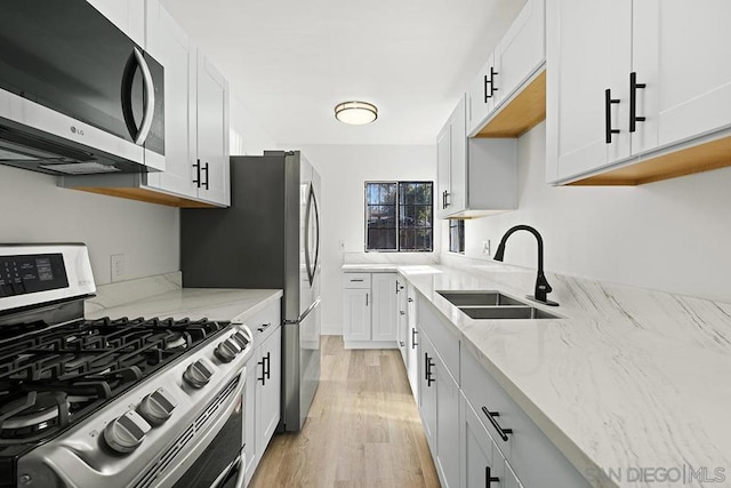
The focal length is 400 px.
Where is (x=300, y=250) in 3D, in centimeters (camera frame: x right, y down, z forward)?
(-40, 4, 250)

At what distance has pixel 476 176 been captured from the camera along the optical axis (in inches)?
105

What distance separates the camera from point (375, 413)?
2820 millimetres

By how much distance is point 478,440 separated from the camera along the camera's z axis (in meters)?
1.17

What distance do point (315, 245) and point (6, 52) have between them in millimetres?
2232

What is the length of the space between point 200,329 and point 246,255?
47.2 inches

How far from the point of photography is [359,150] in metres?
5.29

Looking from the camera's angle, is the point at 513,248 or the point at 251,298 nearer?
the point at 251,298

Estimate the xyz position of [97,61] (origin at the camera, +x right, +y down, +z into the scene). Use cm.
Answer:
(-77, -53, 115)

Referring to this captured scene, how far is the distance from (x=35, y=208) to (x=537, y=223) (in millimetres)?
2360

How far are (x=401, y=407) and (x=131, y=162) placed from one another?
2404 mm

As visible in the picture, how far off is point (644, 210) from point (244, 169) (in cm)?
206

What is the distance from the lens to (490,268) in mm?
2965

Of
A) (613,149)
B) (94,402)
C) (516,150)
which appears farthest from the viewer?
(516,150)

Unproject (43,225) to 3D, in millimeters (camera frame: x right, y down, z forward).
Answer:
(-1180, -67, 1463)

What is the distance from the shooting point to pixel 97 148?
1.12 m

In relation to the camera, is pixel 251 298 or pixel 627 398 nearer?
pixel 627 398

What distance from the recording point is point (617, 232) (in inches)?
61.3

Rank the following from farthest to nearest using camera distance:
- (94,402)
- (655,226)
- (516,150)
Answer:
(516,150), (655,226), (94,402)

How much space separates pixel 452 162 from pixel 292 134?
250 cm

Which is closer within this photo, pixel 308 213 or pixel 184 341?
pixel 184 341

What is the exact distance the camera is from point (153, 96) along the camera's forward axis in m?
1.36

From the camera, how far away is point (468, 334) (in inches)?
48.8
